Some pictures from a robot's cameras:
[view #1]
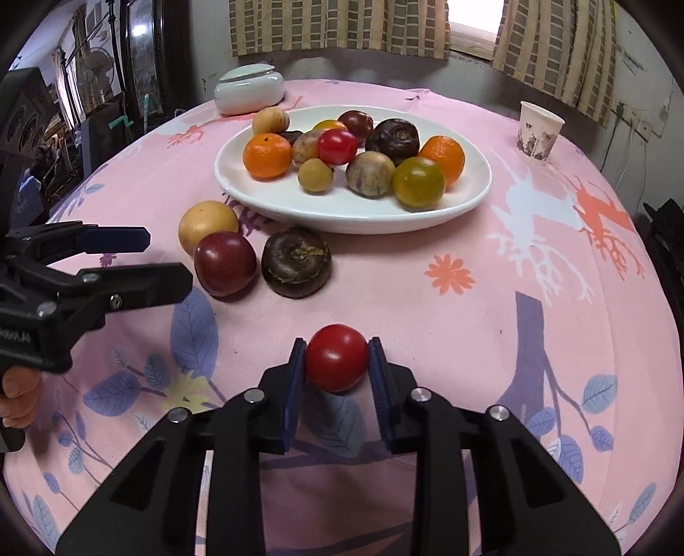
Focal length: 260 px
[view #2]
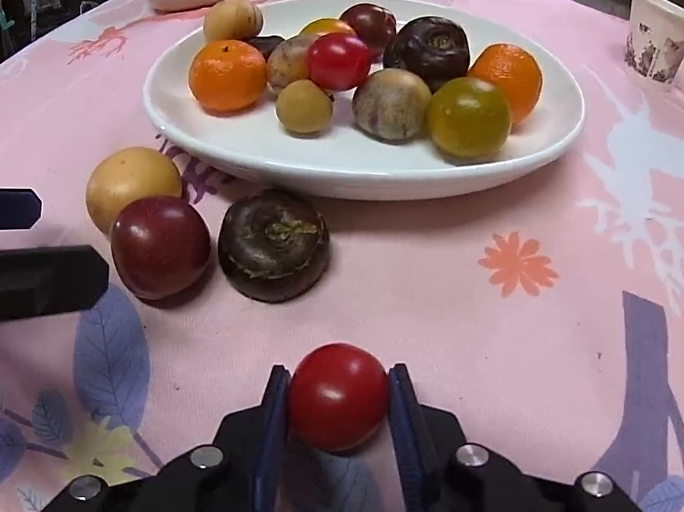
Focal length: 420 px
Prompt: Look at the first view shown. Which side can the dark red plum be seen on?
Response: left

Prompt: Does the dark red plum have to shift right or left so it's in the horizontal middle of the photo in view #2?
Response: right

